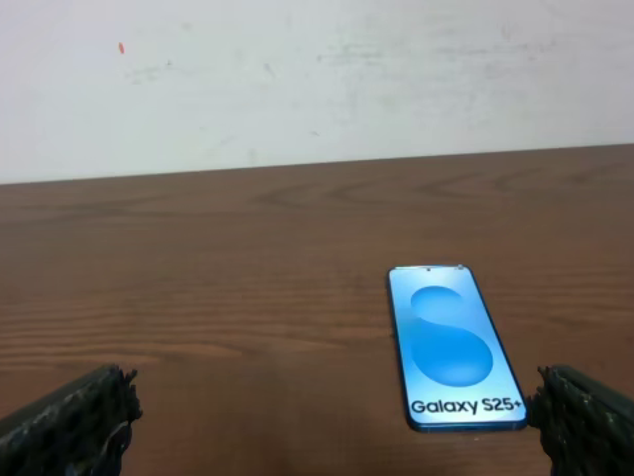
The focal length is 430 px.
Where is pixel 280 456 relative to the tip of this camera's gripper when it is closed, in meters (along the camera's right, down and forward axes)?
(-0.023, 0.095, 0.158)

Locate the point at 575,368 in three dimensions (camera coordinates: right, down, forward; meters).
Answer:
(0.180, 0.090, 0.291)

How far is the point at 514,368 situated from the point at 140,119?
1.733ft

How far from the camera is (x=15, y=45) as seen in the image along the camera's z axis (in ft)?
1.718

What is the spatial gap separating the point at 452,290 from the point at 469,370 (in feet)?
0.274

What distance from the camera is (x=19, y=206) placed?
0.549 m

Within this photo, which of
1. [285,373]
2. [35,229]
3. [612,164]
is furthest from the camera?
[612,164]

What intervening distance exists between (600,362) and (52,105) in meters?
0.658

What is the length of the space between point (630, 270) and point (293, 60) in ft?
1.435

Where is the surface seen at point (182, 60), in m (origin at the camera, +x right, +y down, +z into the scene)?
(-0.167, -0.222, 0.539)

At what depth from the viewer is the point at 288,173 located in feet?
1.942

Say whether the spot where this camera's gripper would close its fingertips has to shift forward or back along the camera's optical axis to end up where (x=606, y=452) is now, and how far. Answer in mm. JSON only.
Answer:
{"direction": "back", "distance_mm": 24}

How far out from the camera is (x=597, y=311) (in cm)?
33.6

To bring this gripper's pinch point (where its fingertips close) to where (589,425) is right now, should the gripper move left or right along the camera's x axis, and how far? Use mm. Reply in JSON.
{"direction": "right", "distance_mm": 48}

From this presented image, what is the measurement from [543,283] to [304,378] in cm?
22.5

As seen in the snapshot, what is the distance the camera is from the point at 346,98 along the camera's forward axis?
573 millimetres

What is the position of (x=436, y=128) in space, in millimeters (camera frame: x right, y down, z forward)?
(169, -154, 601)

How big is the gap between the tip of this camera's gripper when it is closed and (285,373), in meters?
0.220

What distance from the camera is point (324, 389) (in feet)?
0.953

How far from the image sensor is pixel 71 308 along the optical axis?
37.6cm

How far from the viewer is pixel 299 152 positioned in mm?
609

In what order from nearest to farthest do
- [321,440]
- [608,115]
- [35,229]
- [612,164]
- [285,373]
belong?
1. [321,440]
2. [285,373]
3. [35,229]
4. [612,164]
5. [608,115]

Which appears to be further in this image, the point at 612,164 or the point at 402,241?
the point at 612,164

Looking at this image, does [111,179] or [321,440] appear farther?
[111,179]

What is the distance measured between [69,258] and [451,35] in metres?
0.515

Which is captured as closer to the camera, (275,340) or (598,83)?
(275,340)

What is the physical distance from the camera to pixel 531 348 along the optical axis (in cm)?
30.9
